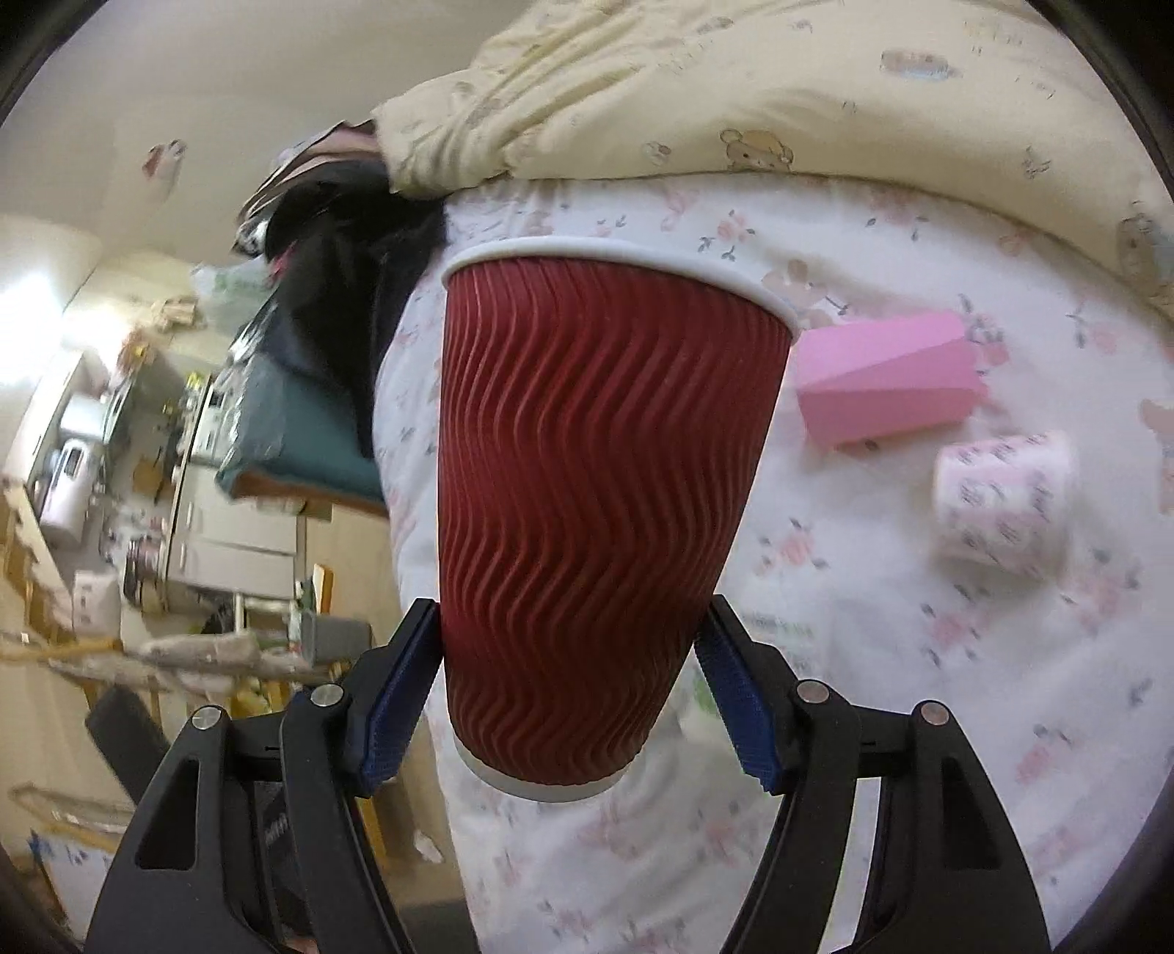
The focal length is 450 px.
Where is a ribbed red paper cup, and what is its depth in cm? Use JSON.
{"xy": [609, 395], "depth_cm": 7.5}
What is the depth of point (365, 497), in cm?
54.6
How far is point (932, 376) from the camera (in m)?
0.153
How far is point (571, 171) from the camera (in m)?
0.408
